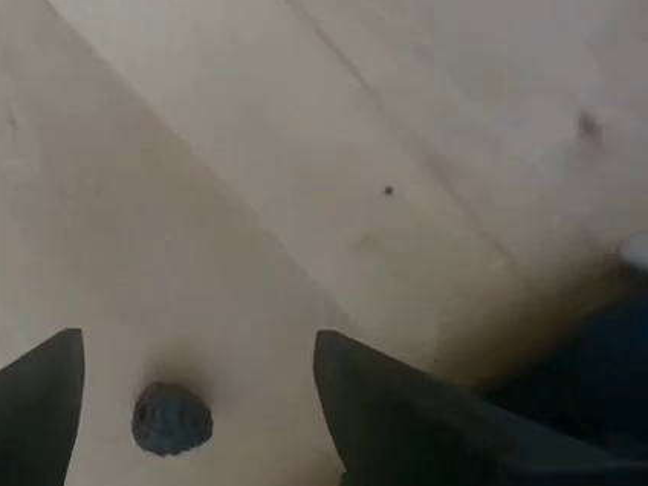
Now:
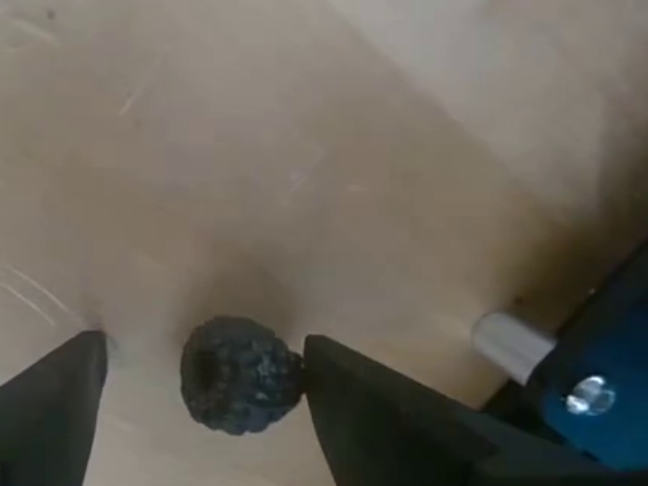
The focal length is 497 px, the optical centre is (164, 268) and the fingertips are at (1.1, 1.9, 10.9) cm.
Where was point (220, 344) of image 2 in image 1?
[155, 397]
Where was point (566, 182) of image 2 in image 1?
[403, 347]
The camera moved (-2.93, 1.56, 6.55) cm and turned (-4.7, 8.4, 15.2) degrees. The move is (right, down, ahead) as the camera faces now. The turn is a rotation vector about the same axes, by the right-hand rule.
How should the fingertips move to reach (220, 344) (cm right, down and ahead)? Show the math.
Same point in image 1: (155, 397)
Lens distortion: small
Corrected for the turn = (155, 397) rotated by (4.7, -8.4, -15.2) degrees = (112, 363)
Disparity in x = 112 - 220 = -108 px
Pixels from centre = 112 - 164 = -52 px
Depth = (focal length * move right - pixels from centre * move ahead) / disparity = (497 * (-2.93) - (-52) * 6.55) / (-108) = (-1456.21 - (-340.6)) / (-108) = -1115.61 / (-108) = 10.3 cm
Right of the camera = (x - centre x) * depth / focal length = (220 - 164) * 10.3 / 497 = 1.2 cm
Down from the camera = (y - centre y) * depth / focal length = (344 - 268) * 10.3 / 497 = 1.6 cm
From the fingertips = (right, down, depth) - fingertips = (1.2, 1.6, 10.3) - (1.1, 1.9, 10.9) = (0.1, -0.3, -0.6) cm
If I closed now, would that point be between the fingertips? yes
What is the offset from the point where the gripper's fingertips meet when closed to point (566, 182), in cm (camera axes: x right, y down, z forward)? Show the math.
Same point in image 1: (403, 347)
Lens distortion: small
Corrected for the turn = (403, 347) rotated by (4.7, -8.4, -15.2) degrees = (325, 251)
Disparity in x = 325 - 566 = -241 px
Pixels from centre = 325 - 164 = 161 px
Depth = (focal length * move right - pixels from centre * move ahead) / disparity = (497 * (-2.93) - 161 * 6.55) / (-241) = (-1456.21 - 1054.55) / (-241) = -2510.76 / (-241) = 10.4 cm
Right of the camera = (x - centre x) * depth / focal length = (566 - 164) * 10.4 / 497 = 8.4 cm
Down from the camera = (y - centre y) * depth / focal length = (182 - 268) * 10.4 / 497 = -1.8 cm
From the fingertips = (right, down, depth) - fingertips = (8.4, -1.8, 10.4) - (1.1, 1.9, 10.9) = (7.3, -3.7, -0.5) cm
If I closed now, would that point be between the fingertips? no
